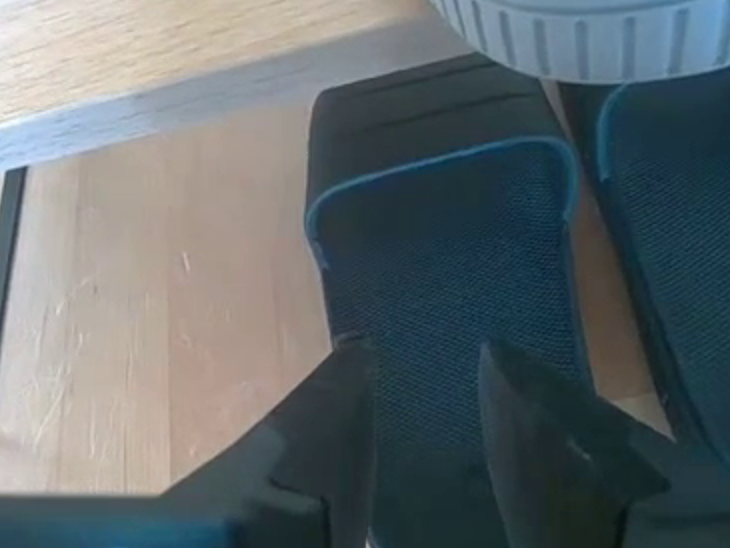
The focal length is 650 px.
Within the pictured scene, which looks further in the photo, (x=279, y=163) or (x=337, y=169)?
(x=279, y=163)

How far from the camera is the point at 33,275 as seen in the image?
30.4cm

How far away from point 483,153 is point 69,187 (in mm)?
216

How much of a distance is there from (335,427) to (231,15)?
0.09m

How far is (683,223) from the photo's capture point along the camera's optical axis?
208mm

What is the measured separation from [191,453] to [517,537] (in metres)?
0.18

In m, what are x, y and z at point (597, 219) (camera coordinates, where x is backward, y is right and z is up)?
(-0.245, 0.088, 0.021)

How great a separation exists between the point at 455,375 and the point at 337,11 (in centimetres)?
12.2

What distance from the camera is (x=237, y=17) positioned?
0.13m

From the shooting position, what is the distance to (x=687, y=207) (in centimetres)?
21.0

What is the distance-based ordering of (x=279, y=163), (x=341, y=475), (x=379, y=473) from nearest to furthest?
(x=341, y=475) → (x=379, y=473) → (x=279, y=163)

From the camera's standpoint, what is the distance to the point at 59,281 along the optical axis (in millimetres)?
298

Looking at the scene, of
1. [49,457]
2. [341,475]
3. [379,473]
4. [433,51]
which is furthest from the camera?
[49,457]

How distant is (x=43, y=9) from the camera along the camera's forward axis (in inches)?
5.62

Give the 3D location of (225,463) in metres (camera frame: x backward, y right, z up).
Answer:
(-0.064, -0.014, -0.019)

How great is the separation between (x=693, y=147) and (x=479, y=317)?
9.1cm

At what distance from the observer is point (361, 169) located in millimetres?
217

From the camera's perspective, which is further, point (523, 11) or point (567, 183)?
point (567, 183)

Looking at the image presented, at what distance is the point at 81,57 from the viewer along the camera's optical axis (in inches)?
5.21

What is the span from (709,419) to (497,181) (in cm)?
9.9

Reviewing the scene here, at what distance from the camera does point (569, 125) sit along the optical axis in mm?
231

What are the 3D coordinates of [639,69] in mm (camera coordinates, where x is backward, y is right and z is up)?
(-83, 35, 26)

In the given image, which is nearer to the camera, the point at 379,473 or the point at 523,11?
the point at 523,11
